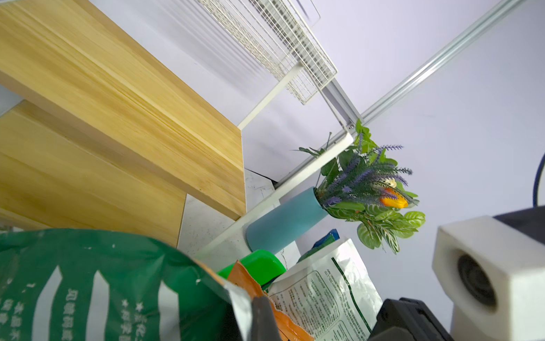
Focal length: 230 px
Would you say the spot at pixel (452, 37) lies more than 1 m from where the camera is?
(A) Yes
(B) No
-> B
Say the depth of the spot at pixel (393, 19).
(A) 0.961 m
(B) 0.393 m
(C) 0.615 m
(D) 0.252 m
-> C
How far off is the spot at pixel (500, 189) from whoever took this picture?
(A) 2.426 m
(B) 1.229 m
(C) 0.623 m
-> C
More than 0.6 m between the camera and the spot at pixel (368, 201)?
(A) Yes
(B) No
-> B
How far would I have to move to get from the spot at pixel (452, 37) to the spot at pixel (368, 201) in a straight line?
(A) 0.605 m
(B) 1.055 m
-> A
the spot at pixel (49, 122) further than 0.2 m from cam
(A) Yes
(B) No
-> A
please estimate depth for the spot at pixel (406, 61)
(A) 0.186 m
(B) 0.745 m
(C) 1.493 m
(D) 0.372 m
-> B
